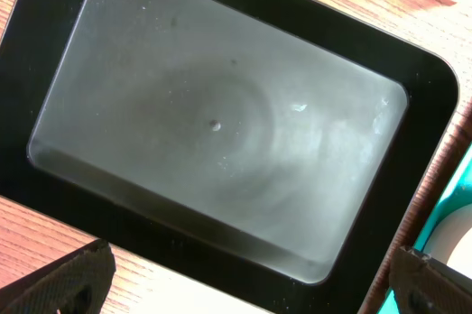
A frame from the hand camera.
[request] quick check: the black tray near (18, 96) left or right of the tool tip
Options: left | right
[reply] left
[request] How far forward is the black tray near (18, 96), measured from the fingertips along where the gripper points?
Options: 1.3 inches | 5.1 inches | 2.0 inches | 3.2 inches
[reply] 5.1 inches
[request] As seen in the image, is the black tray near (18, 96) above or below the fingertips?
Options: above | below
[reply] above
